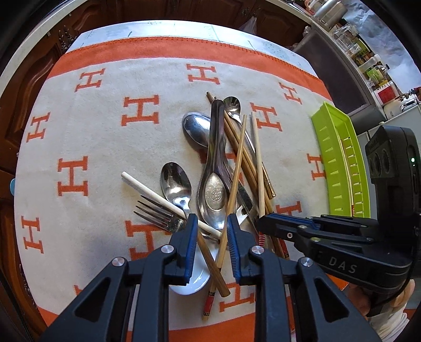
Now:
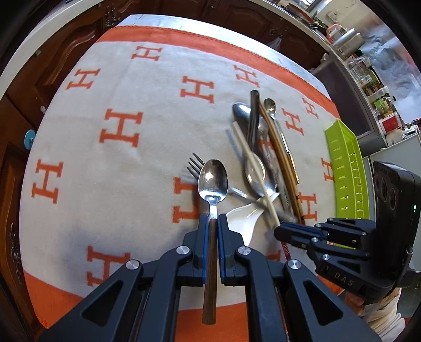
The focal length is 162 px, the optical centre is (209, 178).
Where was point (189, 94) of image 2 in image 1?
[131, 119]
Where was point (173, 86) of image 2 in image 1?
[114, 115]
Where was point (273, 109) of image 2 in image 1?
[236, 109]
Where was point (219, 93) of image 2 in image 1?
[166, 107]
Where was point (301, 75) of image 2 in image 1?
[277, 54]
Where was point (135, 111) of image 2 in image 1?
[81, 156]
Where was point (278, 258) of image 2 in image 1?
hidden
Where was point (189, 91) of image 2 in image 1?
[130, 116]
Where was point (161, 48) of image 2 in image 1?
[104, 69]
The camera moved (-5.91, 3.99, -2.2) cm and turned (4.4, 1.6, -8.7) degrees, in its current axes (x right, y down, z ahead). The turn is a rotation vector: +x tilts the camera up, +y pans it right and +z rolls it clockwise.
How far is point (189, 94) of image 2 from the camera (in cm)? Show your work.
In image 1: (131, 119)
Lens distortion: too large to triangulate
Depth by eye ≈ 18.9 cm
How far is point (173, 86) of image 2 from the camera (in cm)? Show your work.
In image 1: (114, 115)
Lens distortion: too large to triangulate
Depth by eye ≈ 18.4 cm
